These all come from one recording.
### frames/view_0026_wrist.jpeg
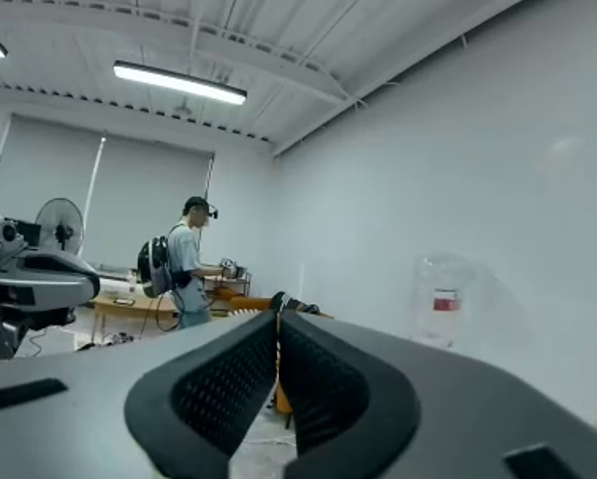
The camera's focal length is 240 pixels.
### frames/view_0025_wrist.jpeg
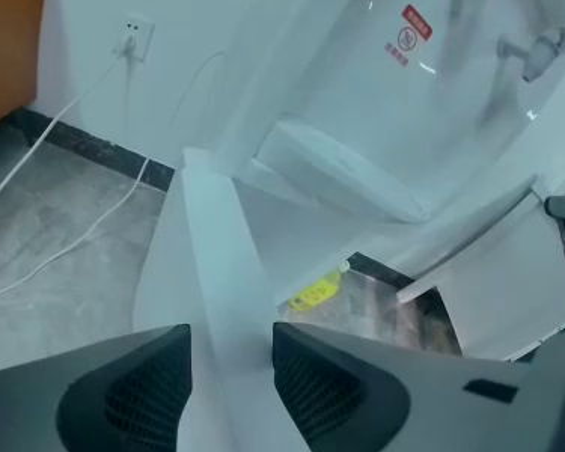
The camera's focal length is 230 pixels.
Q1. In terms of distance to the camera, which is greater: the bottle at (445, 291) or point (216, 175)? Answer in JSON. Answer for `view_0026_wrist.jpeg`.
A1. {"value": "point (216, 175)"}

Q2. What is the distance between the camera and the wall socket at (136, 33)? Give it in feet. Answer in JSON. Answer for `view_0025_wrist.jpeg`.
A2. {"value_ft": 1}

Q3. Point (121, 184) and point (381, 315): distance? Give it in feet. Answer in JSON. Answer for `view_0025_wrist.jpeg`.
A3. {"value_ft": 4}

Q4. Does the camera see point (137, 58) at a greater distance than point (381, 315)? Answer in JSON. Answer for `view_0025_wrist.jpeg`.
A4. {"value": false}

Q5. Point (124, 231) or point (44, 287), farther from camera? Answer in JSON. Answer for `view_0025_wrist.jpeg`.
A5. {"value": "point (124, 231)"}

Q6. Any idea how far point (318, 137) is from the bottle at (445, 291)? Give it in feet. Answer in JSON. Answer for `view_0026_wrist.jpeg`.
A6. {"value_ft": 7}

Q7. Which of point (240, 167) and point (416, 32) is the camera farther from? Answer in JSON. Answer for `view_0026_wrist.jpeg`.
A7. {"value": "point (240, 167)"}

